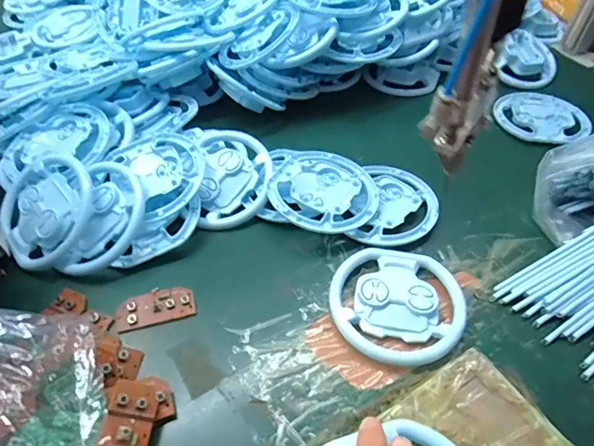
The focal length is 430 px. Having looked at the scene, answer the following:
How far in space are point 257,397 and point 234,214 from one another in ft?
0.57

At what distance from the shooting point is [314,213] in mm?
387

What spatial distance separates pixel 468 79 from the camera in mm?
203

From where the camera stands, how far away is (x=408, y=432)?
25.4 centimetres

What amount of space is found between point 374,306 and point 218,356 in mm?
125

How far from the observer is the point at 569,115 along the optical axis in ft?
1.70

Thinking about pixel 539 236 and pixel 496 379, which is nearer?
pixel 496 379

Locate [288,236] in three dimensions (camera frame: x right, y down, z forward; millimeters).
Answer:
(-8, 12, 402)

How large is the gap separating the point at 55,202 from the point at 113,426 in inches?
8.12

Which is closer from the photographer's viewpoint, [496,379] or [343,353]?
[496,379]

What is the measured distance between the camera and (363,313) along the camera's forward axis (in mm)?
340

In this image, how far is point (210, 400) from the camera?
0.30 m

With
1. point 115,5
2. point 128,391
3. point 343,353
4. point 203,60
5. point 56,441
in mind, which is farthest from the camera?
point 115,5

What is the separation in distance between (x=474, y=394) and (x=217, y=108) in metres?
0.42

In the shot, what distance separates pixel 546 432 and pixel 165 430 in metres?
0.24

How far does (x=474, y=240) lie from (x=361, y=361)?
0.16m

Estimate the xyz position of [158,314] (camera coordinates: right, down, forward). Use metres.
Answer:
(-0.109, 0.072, 0.342)

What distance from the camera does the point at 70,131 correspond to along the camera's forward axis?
44.5 cm

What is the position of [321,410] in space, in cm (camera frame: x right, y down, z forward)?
(1.7, 12.8, 29.6)

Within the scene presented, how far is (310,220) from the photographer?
380 mm

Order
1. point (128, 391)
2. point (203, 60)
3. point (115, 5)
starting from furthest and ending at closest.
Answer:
point (115, 5), point (203, 60), point (128, 391)

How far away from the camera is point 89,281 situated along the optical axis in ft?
1.24

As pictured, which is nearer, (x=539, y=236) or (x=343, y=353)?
(x=343, y=353)
